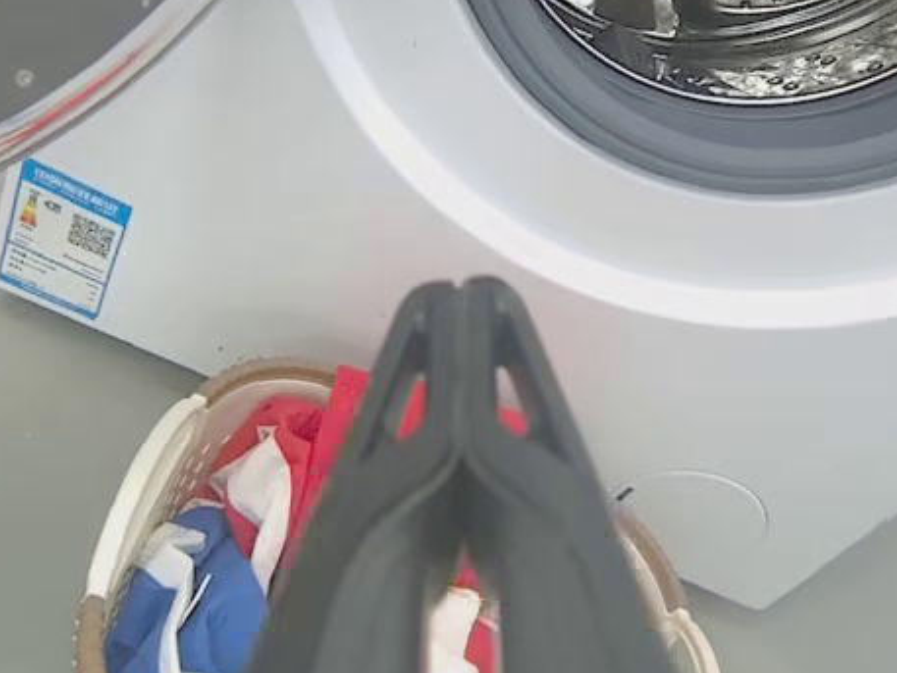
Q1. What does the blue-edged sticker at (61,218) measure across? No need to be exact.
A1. Around 7 centimeters

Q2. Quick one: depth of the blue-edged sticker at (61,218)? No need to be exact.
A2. Around 58 centimeters

